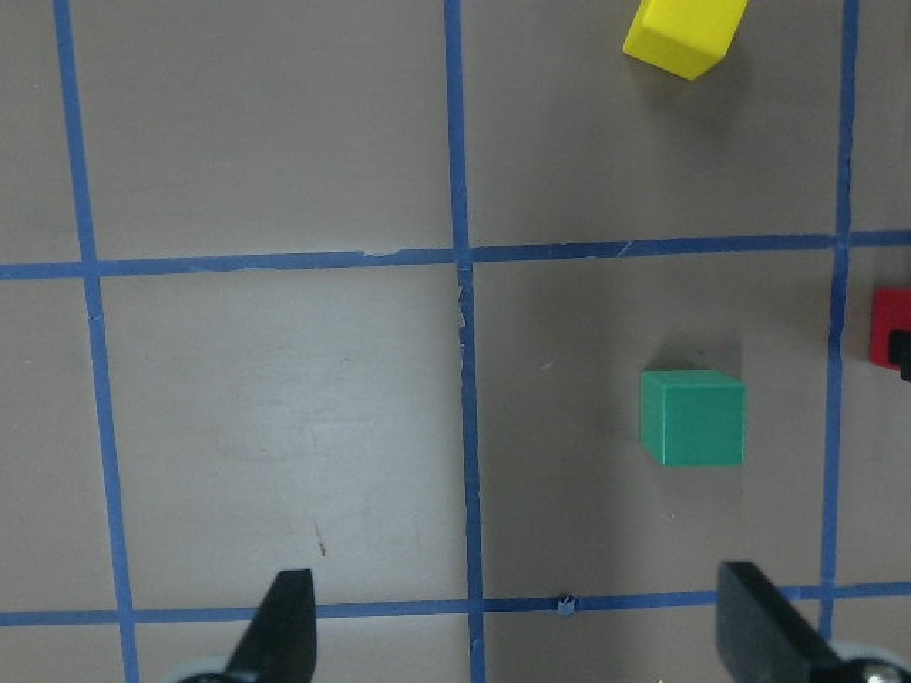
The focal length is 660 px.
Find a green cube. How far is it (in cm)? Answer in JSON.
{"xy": [693, 409], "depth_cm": 38.5}
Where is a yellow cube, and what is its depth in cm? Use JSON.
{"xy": [681, 36], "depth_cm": 35.5}
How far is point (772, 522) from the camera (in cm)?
44.6
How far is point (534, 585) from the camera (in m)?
0.45
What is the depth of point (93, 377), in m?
0.43
